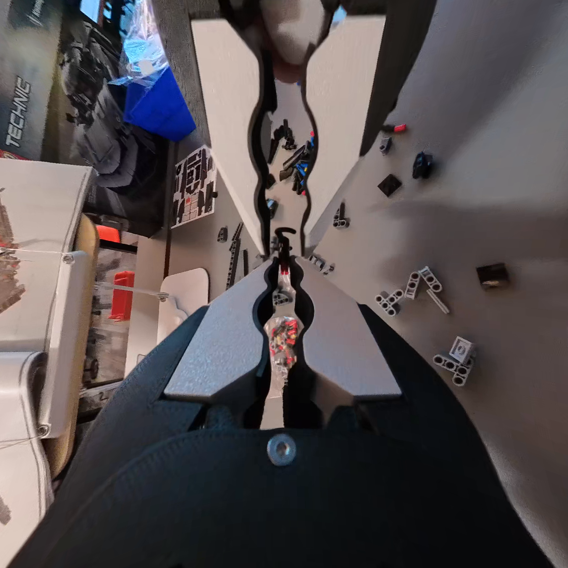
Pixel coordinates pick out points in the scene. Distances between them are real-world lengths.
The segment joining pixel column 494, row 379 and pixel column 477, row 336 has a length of 3.1 cm.
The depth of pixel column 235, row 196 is 12.3 cm.
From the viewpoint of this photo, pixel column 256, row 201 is 12.1 cm away.
